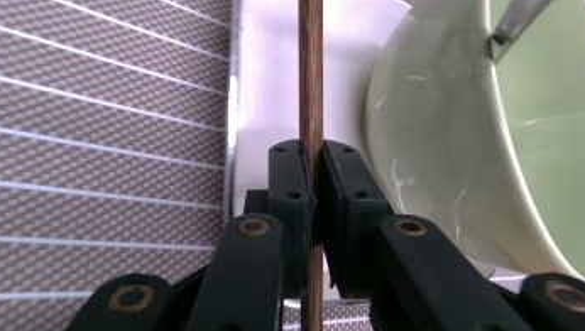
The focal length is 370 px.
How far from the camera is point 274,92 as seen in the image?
13.1 cm

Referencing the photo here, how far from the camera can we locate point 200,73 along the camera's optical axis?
118mm

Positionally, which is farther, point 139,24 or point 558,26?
point 558,26

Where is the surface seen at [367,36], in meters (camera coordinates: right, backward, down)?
(0.034, -0.168, -0.059)

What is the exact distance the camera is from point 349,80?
156 millimetres

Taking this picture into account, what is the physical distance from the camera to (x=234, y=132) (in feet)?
0.393

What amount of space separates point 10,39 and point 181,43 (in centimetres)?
4.4

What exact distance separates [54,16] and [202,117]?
0.152 ft

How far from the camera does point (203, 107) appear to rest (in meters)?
0.117

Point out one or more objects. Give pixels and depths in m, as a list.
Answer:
- thin brown chopstick (310, 70): 0.107 m

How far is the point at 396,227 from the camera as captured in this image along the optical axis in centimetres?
7.4

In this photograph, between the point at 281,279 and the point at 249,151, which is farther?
the point at 249,151

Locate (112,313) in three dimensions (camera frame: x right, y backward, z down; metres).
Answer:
(-0.027, -0.054, 0.022)

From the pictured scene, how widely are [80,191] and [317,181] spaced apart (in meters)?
0.061

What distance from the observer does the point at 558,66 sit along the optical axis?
0.540 ft

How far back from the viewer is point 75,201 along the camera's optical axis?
90 mm

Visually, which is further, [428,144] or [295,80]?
[295,80]

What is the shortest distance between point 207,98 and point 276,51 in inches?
1.33
